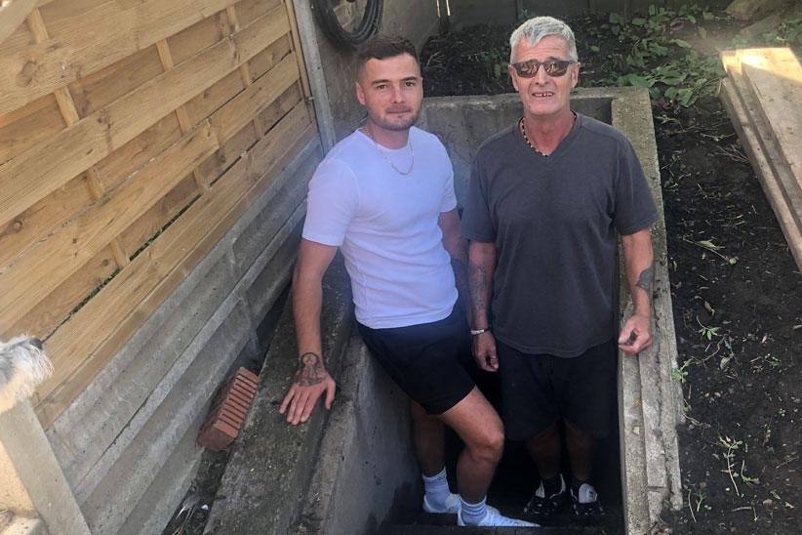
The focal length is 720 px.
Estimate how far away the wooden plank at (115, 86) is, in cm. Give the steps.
Endpoints: (74, 102), (160, 59)
Physical size ≈ 31.8 cm
Size in pixels = √((160 - 74)² + (102 - 59)²) = 96 px
Distance = focal length · physical size / size in pixels = 720 · 31.8 / 96 = 238.5 cm
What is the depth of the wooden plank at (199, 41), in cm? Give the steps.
Endpoints: (170, 53), (224, 22)
Physical size ≈ 25.1 cm
Size in pixels = √((224 - 170)² + (53 - 22)²) = 62 px
Distance = focal length · physical size / size in pixels = 720 · 25.1 / 62 = 291.5 cm
